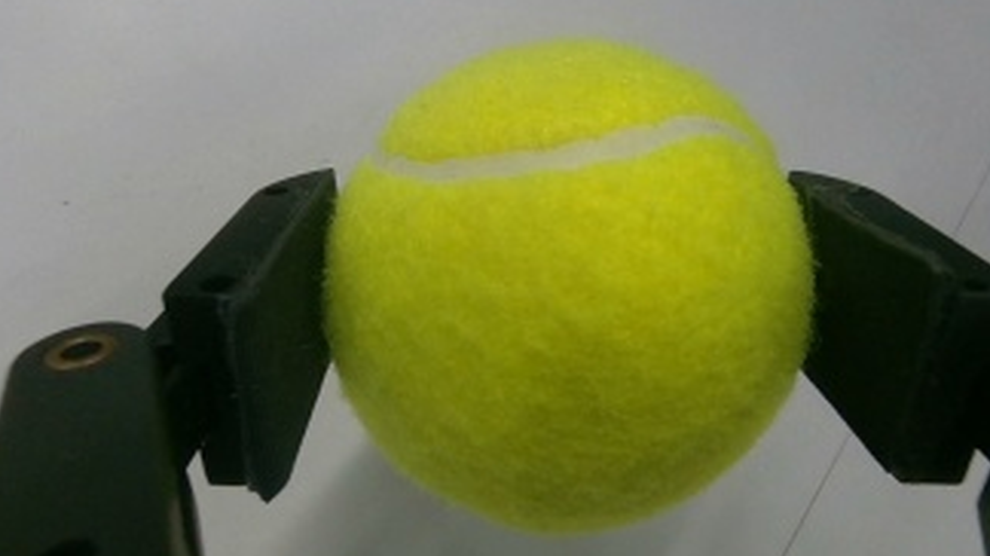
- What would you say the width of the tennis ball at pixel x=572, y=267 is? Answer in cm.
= 6.6
